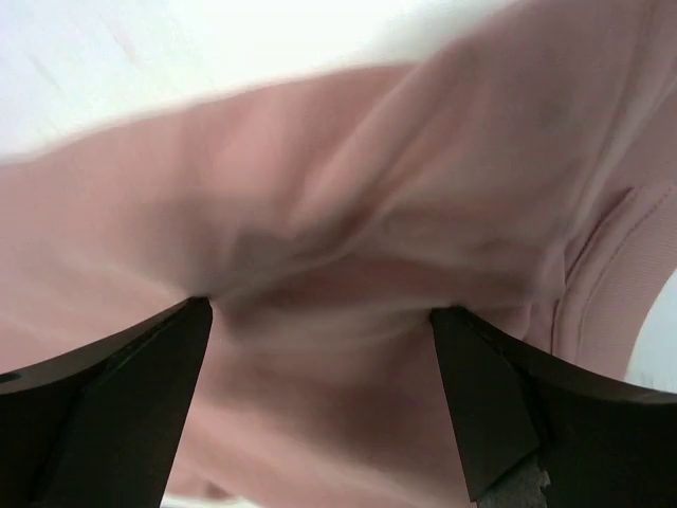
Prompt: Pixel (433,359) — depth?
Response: ~14.6 cm

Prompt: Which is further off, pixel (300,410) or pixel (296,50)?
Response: pixel (300,410)

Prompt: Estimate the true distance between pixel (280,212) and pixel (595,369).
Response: ~12.1 cm

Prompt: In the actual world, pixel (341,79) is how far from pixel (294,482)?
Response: ~16.4 cm

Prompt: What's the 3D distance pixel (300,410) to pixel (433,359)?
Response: ~5.6 cm

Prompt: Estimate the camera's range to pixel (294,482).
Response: ~18.3 cm

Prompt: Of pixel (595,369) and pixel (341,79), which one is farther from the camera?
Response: pixel (595,369)

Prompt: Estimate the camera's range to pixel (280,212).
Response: ~12.8 cm

